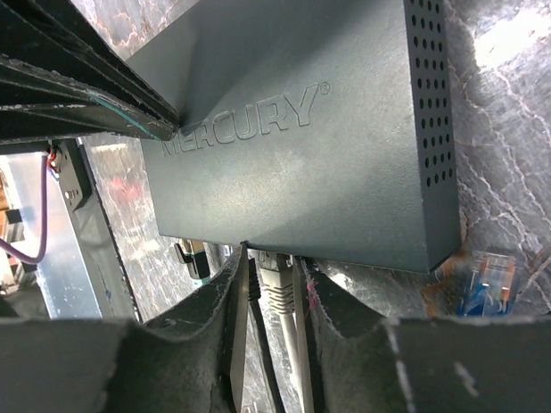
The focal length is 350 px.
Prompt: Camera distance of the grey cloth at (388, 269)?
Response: not in frame

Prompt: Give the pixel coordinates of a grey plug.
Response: (281, 285)

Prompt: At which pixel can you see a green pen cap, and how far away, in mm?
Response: not in frame

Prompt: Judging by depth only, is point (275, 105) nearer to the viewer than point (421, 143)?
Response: no

